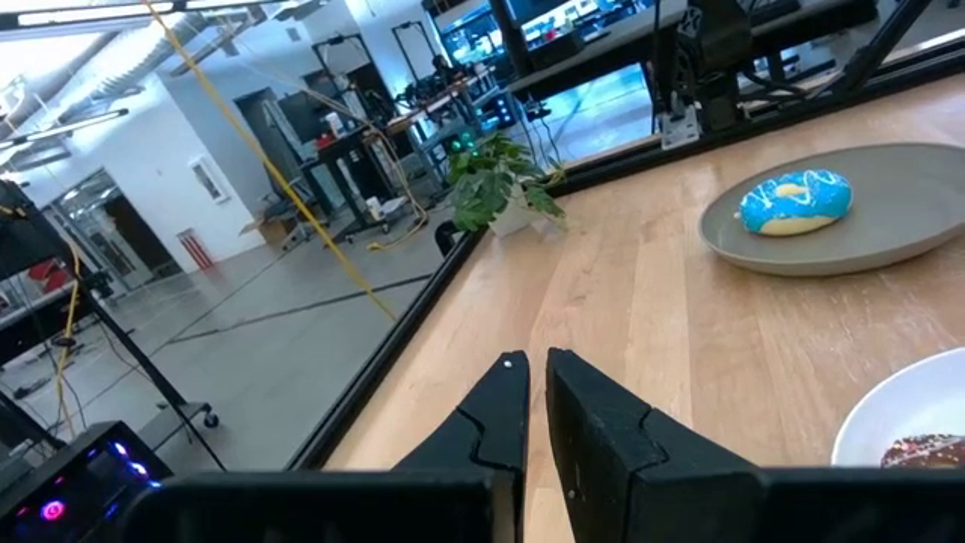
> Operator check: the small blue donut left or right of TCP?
right
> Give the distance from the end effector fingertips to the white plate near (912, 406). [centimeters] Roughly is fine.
23 cm
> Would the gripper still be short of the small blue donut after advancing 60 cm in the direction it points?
no
